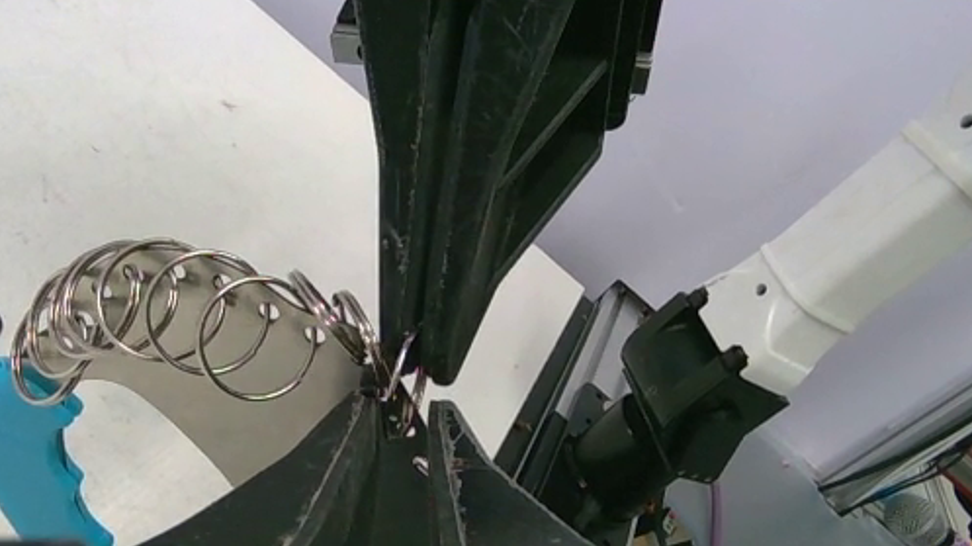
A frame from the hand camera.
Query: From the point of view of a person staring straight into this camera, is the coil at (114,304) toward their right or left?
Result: right
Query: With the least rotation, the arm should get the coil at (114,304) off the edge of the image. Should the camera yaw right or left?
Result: right
